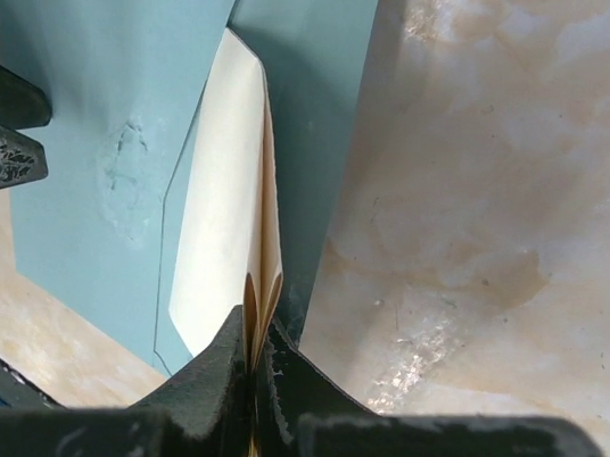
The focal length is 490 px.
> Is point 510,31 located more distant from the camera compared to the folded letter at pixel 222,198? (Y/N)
N.
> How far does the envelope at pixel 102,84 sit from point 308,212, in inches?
~3.3 inches
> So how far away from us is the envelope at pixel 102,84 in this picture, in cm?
It's roughly 16.5 centimetres from the lens.
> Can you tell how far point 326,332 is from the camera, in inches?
I'd say 7.1 inches.
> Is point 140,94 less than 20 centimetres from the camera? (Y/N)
Y.
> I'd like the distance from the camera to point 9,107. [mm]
It's roughly 173 millimetres from the lens.
